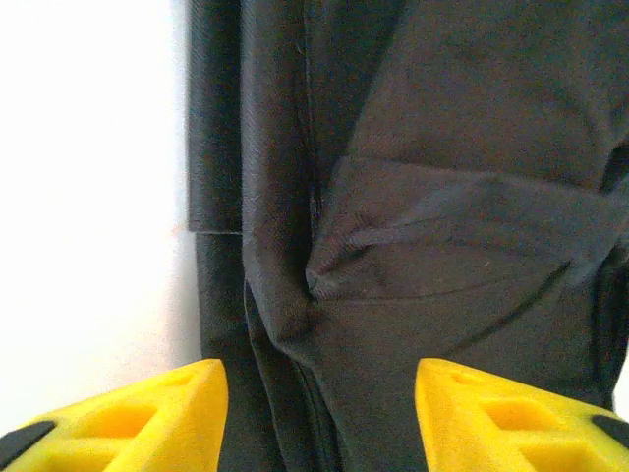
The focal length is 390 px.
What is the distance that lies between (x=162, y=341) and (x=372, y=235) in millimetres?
95

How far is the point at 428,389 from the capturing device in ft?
0.279

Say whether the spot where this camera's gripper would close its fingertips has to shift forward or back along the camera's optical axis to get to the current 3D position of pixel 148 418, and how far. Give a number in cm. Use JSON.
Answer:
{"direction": "back", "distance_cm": 2.1}

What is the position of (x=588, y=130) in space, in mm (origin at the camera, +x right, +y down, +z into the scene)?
(148, -57, 207)

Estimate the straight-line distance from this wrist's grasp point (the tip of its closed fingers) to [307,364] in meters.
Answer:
0.069

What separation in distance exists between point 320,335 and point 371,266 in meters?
0.037

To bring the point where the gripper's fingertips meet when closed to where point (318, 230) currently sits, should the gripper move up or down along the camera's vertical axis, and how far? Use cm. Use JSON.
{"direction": "up", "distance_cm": 3.7}

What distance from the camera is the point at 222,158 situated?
0.139m

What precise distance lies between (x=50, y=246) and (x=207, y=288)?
5.4 centimetres

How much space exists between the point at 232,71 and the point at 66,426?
116 mm

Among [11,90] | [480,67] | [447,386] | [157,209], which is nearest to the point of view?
[447,386]

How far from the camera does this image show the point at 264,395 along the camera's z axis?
164 millimetres

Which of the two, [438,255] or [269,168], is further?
[438,255]

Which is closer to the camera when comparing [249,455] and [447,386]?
[447,386]

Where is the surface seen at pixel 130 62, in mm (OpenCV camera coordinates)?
(-68, -64, 141)

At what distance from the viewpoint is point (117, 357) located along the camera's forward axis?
140mm

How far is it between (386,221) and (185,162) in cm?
8.7

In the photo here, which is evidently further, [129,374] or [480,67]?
[480,67]

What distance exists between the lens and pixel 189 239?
0.156 metres

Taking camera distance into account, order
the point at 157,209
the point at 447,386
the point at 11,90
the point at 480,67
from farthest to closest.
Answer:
the point at 480,67
the point at 157,209
the point at 11,90
the point at 447,386

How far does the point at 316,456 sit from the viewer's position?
174 mm

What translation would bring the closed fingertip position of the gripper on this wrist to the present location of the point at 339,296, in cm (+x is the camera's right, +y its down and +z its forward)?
(0.9, -0.9, 7.2)

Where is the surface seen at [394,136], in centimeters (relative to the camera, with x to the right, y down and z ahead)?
(3.4, -4.3, 16.7)

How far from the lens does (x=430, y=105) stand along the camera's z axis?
0.173 m

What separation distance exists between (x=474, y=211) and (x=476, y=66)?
0.223ft

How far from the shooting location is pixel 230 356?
0.514ft

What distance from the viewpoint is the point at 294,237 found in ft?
0.496
